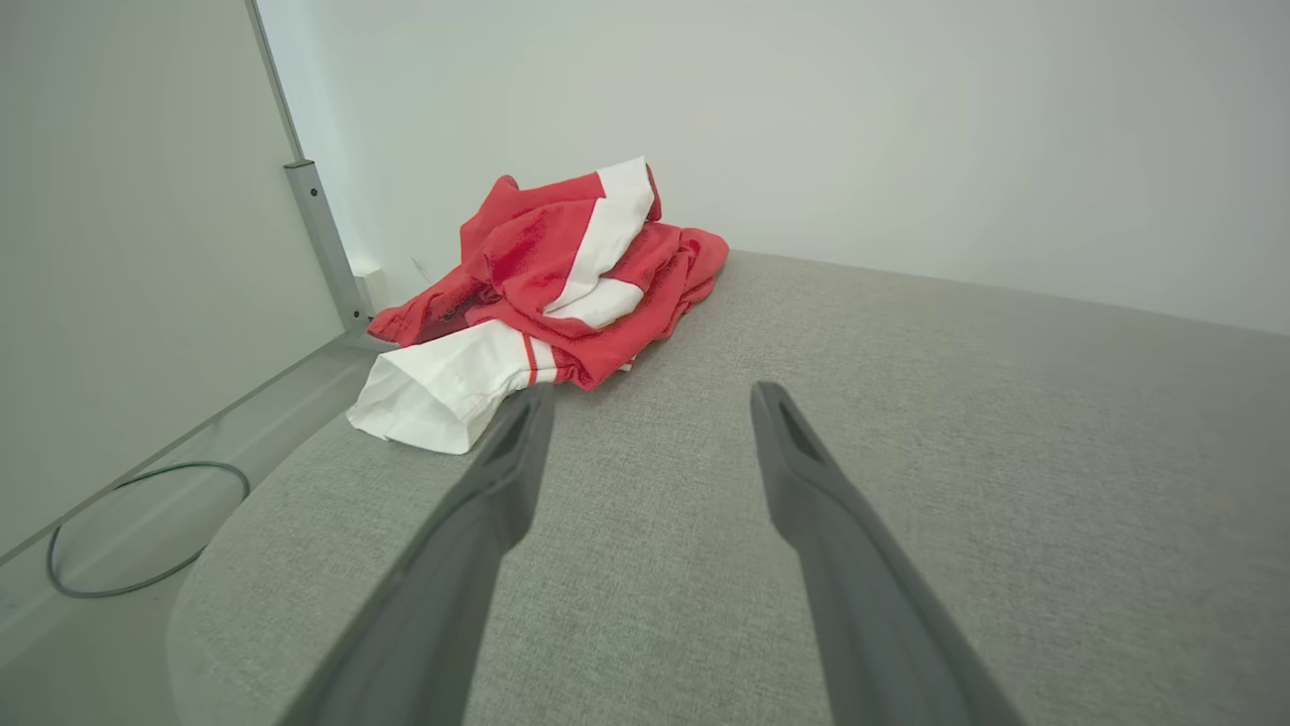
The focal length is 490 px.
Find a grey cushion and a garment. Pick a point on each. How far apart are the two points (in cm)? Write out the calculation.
Grey cushion: at (1054, 432), depth: about 26.0 cm
Garment: at (575, 283), depth: about 28.6 cm
Gap in the image plane: about 27.9 cm
Depth gap = 28.6 - 26.0 = 2.6 cm
Straight-line distance = sqrt(gap in the image plane^2 + depth gap^2) = sqrt(27.9^2 + 2.6^2) = 28.0 cm
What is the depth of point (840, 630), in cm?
6.8
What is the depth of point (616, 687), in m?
0.182
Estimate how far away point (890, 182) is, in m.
0.584
